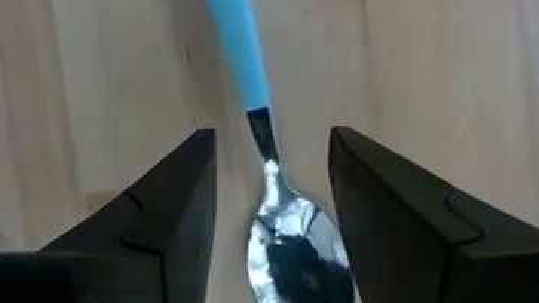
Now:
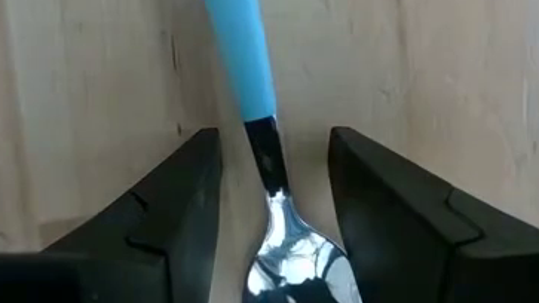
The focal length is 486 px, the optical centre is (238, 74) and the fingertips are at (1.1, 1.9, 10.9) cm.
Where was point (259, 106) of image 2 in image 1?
[256, 99]
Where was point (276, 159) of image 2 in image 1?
[270, 139]
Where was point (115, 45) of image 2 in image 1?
[142, 49]
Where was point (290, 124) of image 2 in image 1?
[282, 112]
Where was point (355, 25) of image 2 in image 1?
[331, 35]
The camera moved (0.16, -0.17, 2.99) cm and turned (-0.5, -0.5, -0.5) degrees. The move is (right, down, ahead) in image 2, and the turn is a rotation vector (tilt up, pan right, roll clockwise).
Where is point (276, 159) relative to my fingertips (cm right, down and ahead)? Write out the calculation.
Same point in image 1: (270, 139)
Lens distortion: small
With the camera's turn undone = (270, 139) rotated by (0.5, 0.5, 0.5) degrees = (274, 135)
Disparity in y = 135 - 159 = -24 px
Pixels from centre = 135 - 74 = 61 px
Depth = (focal length × move down - pixels from centre × move ahead) / disparity = (486 × (-0.17) - 61 × 2.99) / (-24) = (-82.62 - 182.39) / (-24) = -265.01 / (-24) = 11.0 cm
Right of the camera = (x - centre x) × depth / focal length = (276 - 238) × 11.0 / 486 = 0.9 cm
Down from the camera = (y - centre y) × depth / focal length = (159 - 74) × 11.0 / 486 = 1.9 cm
Offset = (right, down, depth) - fingertips = (0.9, 1.9, 11.0) - (1.1, 1.9, 10.9) = (-0.2, 0.0, 0.1) cm
If I closed now, would that point be between the fingertips? yes
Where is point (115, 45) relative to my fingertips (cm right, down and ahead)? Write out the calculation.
Same point in image 1: (142, 49)
Lens distortion: small
With the camera's turn undone = (142, 49) rotated by (0.5, 0.5, 0.5) degrees = (147, 44)
Disparity in x = 147 - 115 = 32 px
Pixels from centre = 147 - 238 = -91 px
Depth = (focal length × move right - pixels from centre × move ahead) / disparity = (486 × 0.16 - (-91) × 2.99) / 32 = (77.76 - (-272.09)) / 32 = 349.85 / 32 = 10.9 cm
Right of the camera = (x - centre x) × depth / focal length = (115 - 238) × 10.9 / 486 = -2.8 cm
Down from the camera = (y - centre y) × depth / focal length = (45 - 74) × 10.9 / 486 = -0.7 cm
Offset = (right, down, depth) - fingertips = (-2.8, -0.7, 10.9) - (1.1, 1.9, 10.9) = (-3.9, -2.6, 0.0) cm
If I closed now, would that point be between the fingertips? no
